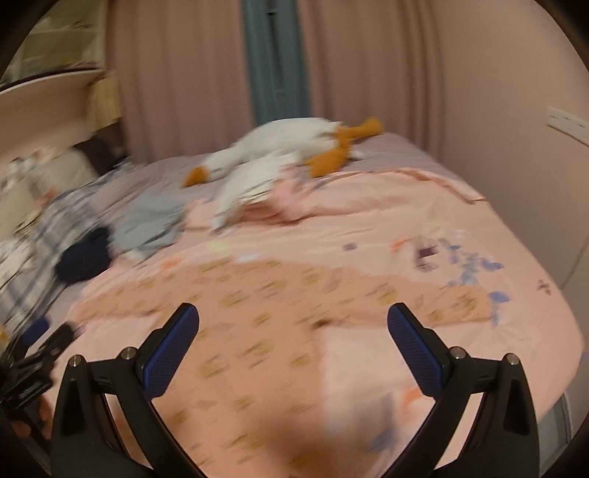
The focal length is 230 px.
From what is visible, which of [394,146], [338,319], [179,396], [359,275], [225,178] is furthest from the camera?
[394,146]

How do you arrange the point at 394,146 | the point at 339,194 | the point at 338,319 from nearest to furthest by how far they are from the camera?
the point at 338,319, the point at 339,194, the point at 394,146

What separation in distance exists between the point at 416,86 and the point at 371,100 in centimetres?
34.0

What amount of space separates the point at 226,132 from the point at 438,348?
4.968 ft

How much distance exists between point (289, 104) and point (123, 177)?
100.7 centimetres

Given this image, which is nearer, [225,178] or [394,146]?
[225,178]

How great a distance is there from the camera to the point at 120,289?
0.471 metres

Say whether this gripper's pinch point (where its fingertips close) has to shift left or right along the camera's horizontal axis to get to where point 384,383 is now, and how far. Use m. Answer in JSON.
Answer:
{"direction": "right", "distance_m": 0.127}

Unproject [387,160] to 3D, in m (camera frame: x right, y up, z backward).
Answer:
(0.408, 0.363, -0.916)

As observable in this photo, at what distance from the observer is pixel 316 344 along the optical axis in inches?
13.28

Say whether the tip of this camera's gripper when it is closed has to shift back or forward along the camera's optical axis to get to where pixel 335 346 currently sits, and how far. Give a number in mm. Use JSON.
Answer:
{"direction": "forward", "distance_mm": 201}

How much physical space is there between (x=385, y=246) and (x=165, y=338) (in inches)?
20.38

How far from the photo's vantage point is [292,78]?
108.3cm

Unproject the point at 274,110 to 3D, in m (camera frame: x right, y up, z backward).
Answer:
(-0.127, 0.794, -1.206)

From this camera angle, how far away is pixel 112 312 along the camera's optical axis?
405 mm

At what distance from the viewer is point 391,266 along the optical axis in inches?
18.30

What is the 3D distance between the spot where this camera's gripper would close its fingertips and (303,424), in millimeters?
228

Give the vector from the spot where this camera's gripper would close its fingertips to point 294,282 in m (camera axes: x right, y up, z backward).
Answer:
(-0.004, -0.048, -0.336)

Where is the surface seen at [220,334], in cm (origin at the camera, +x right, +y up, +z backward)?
(-13.3, -16.4, -36.4)

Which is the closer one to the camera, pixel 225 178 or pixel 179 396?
pixel 179 396

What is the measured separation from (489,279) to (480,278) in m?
0.027

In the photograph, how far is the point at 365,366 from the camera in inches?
11.58

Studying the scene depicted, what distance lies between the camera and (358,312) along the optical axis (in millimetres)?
380

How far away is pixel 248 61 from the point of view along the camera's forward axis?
1.016m

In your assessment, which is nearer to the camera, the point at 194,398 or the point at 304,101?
the point at 194,398

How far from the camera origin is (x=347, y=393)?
0.858 feet

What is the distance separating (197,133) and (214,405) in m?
1.502
